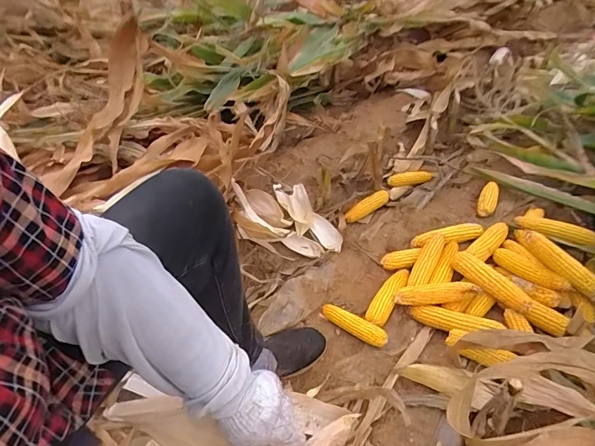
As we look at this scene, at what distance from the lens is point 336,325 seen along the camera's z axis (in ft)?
3.036

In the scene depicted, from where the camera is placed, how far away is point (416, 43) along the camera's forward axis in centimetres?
235.4

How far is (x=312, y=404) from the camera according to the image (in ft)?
2.467

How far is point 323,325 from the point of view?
94.0 centimetres

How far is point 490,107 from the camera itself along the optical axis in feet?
4.920

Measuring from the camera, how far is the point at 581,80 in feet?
5.811

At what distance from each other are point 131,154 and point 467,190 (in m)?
1.046

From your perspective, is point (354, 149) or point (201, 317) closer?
point (201, 317)

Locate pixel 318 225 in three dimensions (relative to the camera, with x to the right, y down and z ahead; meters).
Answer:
(0.065, 0.007, 1.209)

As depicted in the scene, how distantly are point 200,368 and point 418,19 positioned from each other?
222.5 cm

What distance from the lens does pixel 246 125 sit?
1293mm

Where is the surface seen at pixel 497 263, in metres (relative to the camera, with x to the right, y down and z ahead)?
(0.509, 0.103, 1.010)

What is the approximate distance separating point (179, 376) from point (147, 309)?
9.0 centimetres

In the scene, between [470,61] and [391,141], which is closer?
[391,141]

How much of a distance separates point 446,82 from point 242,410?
5.127ft

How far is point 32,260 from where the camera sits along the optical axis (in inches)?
12.12

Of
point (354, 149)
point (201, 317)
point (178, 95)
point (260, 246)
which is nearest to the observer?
point (201, 317)

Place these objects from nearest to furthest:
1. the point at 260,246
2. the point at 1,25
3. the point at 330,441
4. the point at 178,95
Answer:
the point at 330,441, the point at 260,246, the point at 178,95, the point at 1,25

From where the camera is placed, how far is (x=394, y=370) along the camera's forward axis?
83.1 centimetres

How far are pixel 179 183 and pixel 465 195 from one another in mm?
1008

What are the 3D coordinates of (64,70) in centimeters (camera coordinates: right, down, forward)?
(-99.1, -64.8, 168.7)

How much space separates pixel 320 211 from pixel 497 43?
185.0 centimetres

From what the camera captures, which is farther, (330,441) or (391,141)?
(391,141)
